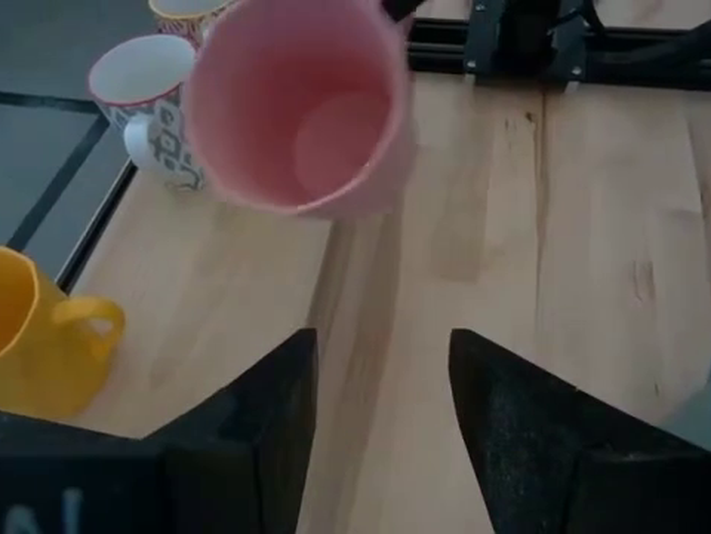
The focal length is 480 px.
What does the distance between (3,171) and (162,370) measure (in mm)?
1967

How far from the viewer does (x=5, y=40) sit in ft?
7.955

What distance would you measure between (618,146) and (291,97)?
388mm

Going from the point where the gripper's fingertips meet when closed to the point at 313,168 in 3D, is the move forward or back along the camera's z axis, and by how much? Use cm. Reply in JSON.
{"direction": "forward", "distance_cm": 12.7}

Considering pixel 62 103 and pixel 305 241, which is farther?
pixel 62 103

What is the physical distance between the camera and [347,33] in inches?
7.65

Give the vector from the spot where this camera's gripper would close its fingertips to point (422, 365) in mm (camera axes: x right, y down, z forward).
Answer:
(44, 57, 265)

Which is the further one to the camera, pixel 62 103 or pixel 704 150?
pixel 62 103

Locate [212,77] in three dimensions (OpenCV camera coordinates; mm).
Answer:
(-58, -77, 194)

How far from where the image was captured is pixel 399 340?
38.7 centimetres

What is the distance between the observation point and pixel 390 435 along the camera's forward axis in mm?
349

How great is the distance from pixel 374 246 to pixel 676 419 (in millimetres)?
256

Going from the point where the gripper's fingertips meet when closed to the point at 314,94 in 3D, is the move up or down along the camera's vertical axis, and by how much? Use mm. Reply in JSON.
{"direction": "up", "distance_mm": 103}

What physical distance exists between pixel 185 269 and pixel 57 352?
0.124m

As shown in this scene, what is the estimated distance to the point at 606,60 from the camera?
0.517 m

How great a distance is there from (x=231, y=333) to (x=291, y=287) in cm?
5.6

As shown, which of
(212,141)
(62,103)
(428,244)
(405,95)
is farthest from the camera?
(62,103)

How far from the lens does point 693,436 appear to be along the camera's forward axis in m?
0.267

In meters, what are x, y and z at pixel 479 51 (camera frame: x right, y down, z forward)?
(0.136, -0.238, 0.532)

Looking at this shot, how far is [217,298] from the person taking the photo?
0.368m

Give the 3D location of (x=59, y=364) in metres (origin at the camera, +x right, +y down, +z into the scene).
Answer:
(-0.178, 0.059, 0.284)

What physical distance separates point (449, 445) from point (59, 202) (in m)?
1.750

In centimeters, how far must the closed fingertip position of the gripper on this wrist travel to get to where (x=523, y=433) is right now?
4.0

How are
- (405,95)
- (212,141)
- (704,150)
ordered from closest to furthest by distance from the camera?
1. (405,95)
2. (212,141)
3. (704,150)

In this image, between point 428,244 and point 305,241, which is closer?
point 305,241

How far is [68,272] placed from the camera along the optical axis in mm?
422

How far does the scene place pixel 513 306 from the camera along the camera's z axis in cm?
39.5
